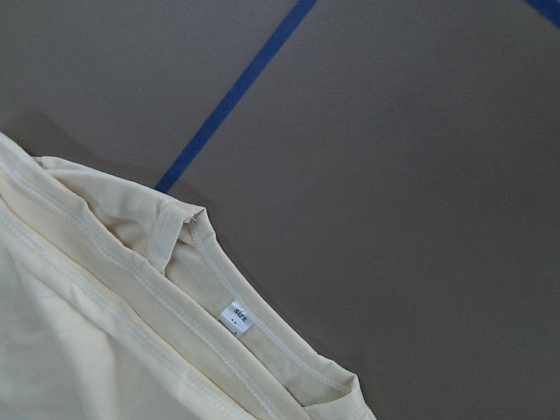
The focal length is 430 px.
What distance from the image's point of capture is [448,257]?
0.254 metres

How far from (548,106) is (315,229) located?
0.149 metres

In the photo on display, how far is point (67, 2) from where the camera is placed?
0.315 metres

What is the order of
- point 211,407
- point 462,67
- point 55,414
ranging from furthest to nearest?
point 55,414 → point 211,407 → point 462,67

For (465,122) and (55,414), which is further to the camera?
(55,414)

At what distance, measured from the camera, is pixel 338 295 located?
27.5cm

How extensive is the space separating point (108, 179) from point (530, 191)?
0.261 m

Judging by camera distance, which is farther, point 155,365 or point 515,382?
point 155,365

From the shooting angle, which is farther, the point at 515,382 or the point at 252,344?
the point at 252,344

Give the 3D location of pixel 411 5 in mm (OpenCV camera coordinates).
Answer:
(77, -120, 248)

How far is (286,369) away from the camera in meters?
0.285

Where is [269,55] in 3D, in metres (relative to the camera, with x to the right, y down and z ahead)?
(-0.007, -0.099, 0.275)

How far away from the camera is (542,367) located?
0.800 ft

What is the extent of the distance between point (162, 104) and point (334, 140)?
0.409 ft

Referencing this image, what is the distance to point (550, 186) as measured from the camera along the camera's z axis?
0.235 metres

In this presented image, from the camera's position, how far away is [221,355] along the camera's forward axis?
11.64 inches

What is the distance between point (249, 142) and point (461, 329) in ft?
0.577

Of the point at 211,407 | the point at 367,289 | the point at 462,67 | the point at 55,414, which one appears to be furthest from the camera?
the point at 55,414

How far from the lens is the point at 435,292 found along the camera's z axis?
258mm

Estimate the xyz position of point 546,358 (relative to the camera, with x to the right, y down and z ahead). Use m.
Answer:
(0.152, 0.085, 0.243)

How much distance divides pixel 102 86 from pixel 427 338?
280mm

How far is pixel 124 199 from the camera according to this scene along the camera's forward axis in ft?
0.946

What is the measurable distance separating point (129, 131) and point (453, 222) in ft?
0.744
